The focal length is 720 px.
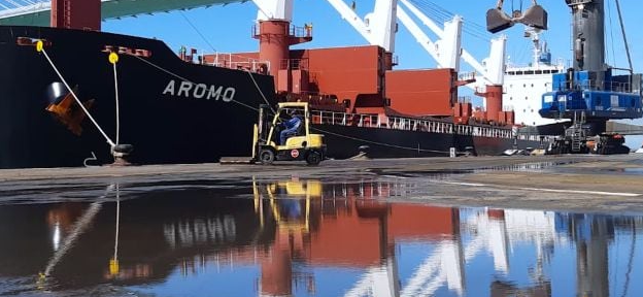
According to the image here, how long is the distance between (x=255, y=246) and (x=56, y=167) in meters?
18.4

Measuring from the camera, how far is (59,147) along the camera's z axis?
2277 cm

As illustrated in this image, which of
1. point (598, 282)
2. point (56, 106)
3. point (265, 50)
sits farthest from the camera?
point (265, 50)

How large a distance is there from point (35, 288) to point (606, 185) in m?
12.0

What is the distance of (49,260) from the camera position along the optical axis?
570 centimetres

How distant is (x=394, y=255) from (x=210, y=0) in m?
66.8

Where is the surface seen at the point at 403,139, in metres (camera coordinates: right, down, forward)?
(4.82, -0.54, 43.00)

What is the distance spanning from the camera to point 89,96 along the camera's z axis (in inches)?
886

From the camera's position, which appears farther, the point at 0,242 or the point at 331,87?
the point at 331,87

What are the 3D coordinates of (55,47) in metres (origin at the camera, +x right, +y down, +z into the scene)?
(-8.11, -3.06, 21.60)

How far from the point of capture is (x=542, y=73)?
7096 cm

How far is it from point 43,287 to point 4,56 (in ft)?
61.5

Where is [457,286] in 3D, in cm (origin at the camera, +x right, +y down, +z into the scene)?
(85, 87, 466)

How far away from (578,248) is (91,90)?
1912cm

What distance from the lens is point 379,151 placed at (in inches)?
1588

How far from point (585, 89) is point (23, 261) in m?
47.2

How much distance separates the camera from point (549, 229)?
7421mm

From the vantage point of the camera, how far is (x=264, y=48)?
33.7 m

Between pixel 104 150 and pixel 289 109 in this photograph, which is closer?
pixel 104 150

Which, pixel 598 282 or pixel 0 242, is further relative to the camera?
pixel 0 242

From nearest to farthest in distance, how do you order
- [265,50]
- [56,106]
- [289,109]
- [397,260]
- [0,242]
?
[397,260] → [0,242] → [56,106] → [289,109] → [265,50]

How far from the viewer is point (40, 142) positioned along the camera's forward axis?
2240 centimetres

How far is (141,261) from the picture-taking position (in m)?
5.65
